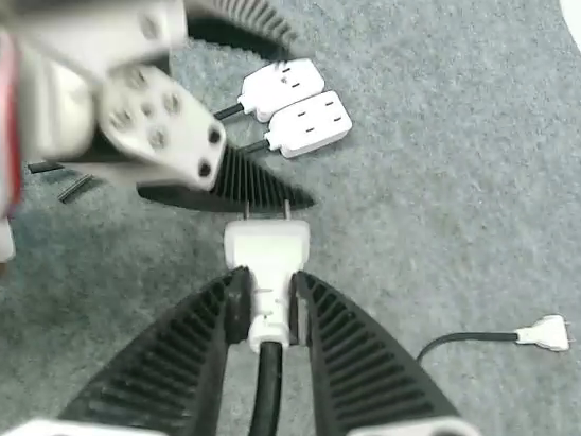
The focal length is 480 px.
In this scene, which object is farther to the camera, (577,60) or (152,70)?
(577,60)

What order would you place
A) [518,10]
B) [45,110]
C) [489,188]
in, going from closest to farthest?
1. [45,110]
2. [489,188]
3. [518,10]

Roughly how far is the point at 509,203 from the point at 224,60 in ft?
0.77

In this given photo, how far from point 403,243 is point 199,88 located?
0.557 feet

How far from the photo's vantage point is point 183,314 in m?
0.11

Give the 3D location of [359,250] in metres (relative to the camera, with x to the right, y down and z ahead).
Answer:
(0.045, 0.022, 0.312)

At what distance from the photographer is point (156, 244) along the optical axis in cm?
27.7

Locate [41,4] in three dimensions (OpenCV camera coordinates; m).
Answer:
(-0.049, -0.042, 0.094)

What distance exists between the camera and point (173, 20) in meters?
0.12

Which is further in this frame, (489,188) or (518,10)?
(518,10)

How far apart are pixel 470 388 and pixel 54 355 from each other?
0.810ft

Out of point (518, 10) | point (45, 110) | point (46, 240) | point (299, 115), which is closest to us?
point (45, 110)

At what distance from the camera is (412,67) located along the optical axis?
0.37 meters

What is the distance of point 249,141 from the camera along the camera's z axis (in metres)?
0.31

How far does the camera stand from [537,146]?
385 mm

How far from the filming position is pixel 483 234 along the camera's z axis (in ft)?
1.14

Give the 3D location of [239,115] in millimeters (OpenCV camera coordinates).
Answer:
(-34, -68, 313)

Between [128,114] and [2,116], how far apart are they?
0.086 feet

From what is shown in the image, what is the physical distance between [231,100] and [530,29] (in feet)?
0.94

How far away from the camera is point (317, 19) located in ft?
1.15

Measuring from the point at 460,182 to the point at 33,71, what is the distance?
0.31 metres

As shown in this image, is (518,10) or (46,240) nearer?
(46,240)

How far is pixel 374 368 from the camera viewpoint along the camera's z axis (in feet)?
0.31
